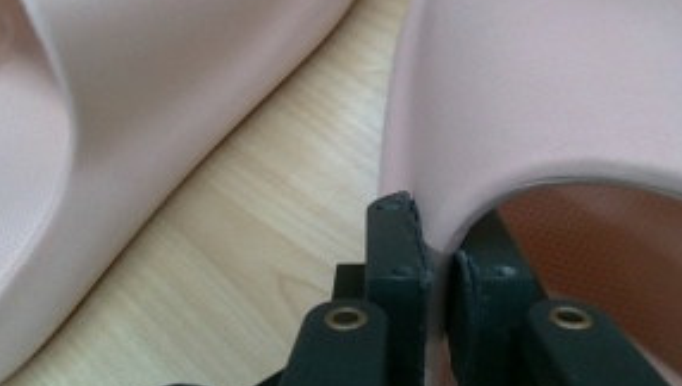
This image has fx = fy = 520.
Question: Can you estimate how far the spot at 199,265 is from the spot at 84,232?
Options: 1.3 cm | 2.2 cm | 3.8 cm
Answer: 3.8 cm

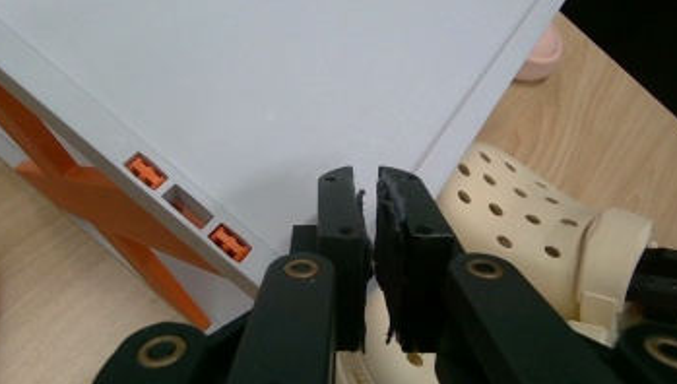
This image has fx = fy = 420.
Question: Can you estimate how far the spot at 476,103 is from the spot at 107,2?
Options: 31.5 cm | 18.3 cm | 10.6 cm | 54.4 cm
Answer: 10.6 cm

